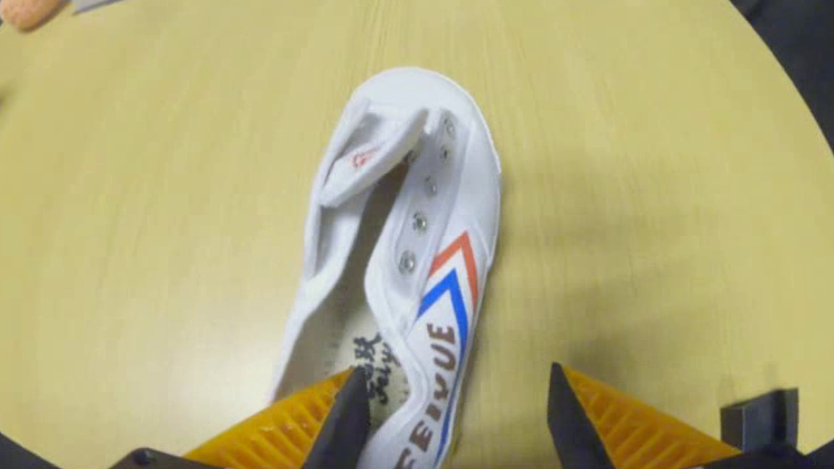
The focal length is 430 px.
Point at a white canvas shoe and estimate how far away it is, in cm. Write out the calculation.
Pixel: (352, 330)
Edge pixels: (303, 276), (477, 309)
Span in the image = √((477 - 303)² + (309 - 276)²) = 177 px
True span ≈ 7.7 cm
Depth = focal length × true span / span in the image = 430 × 7.7 / 177 = 18.7 cm
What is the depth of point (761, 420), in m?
0.197
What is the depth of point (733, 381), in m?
0.233
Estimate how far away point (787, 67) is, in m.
0.609
